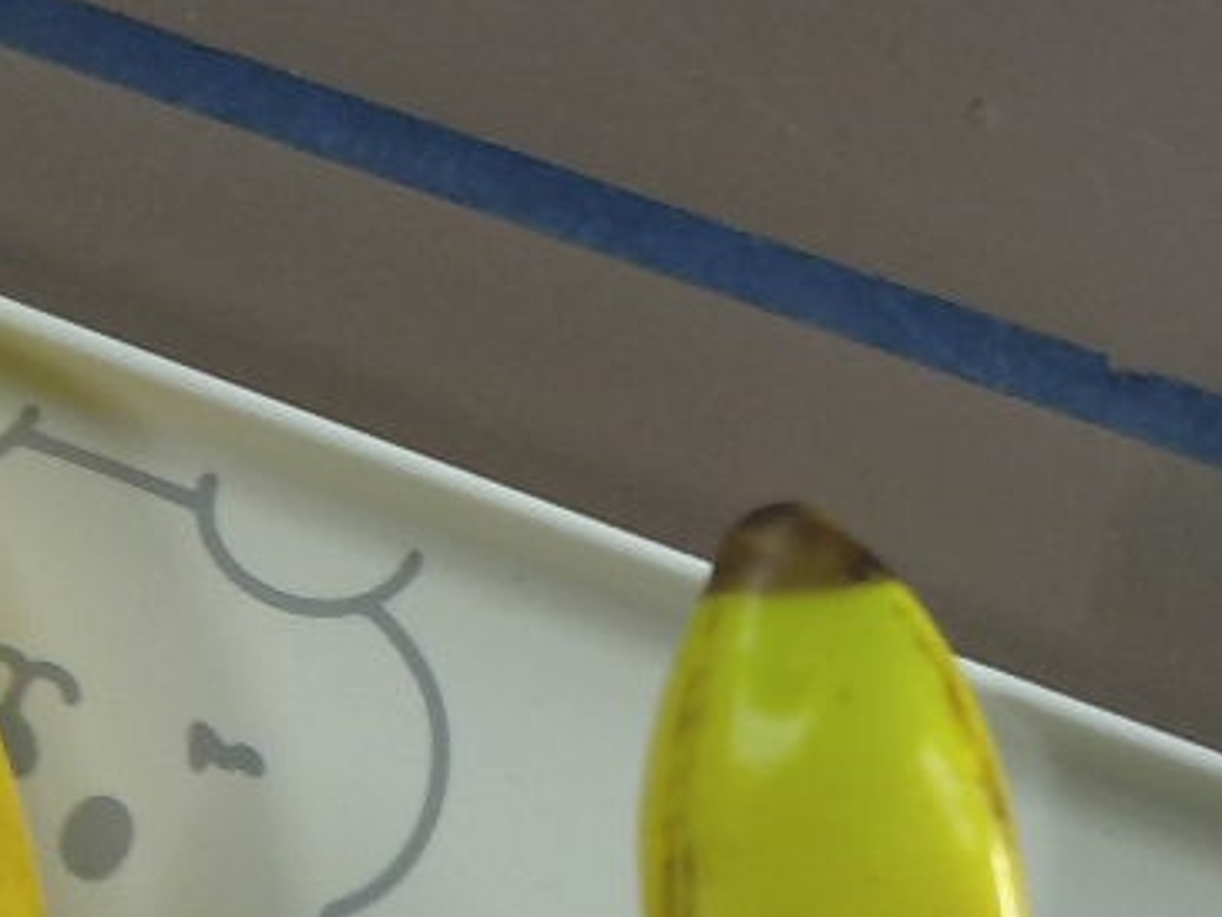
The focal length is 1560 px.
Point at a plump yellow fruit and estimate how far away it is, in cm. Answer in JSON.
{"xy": [834, 871], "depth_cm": 11.8}
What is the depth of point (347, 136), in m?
0.218
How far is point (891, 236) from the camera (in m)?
0.218
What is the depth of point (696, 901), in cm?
12.1
